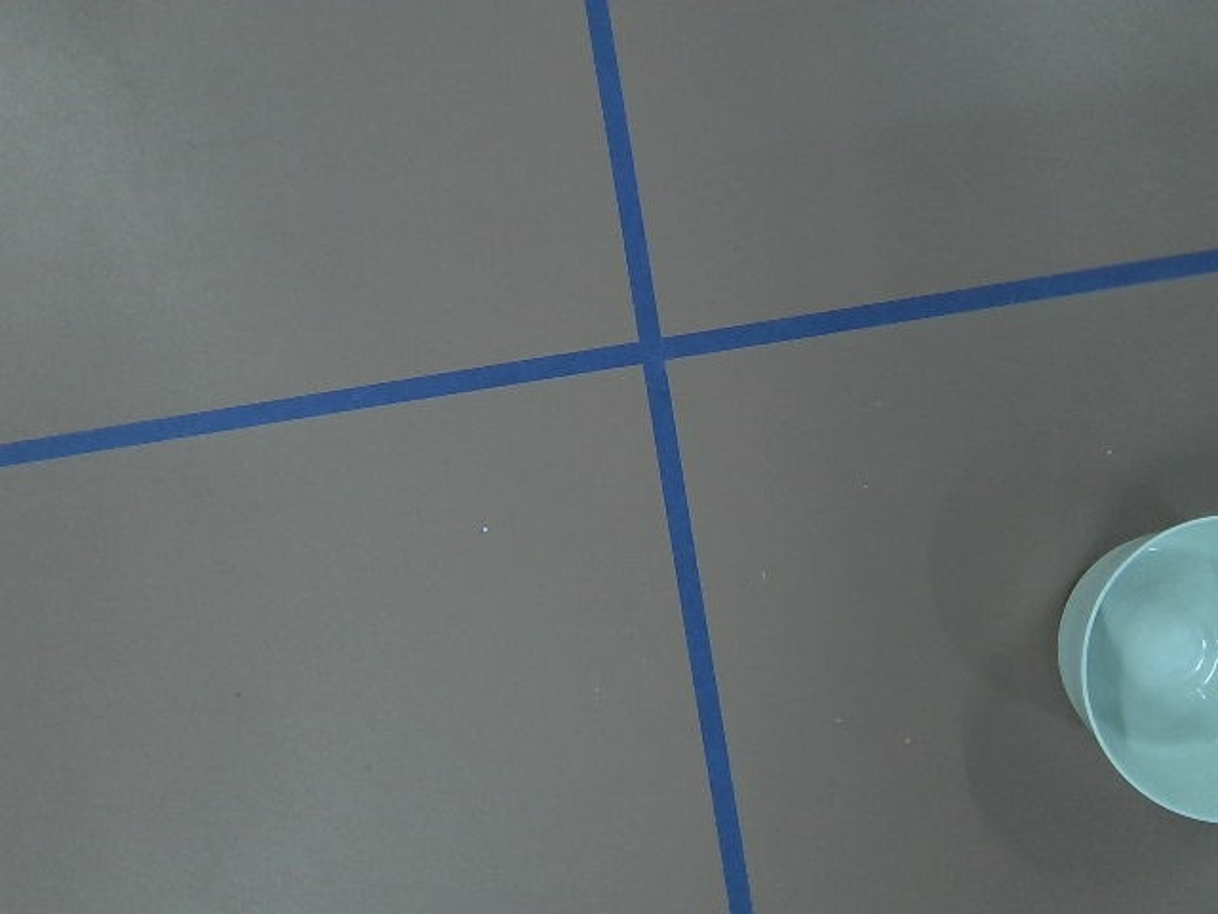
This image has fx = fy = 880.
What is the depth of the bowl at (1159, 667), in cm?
37.3
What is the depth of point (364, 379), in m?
0.40
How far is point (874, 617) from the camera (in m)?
0.39
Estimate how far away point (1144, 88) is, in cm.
38.9
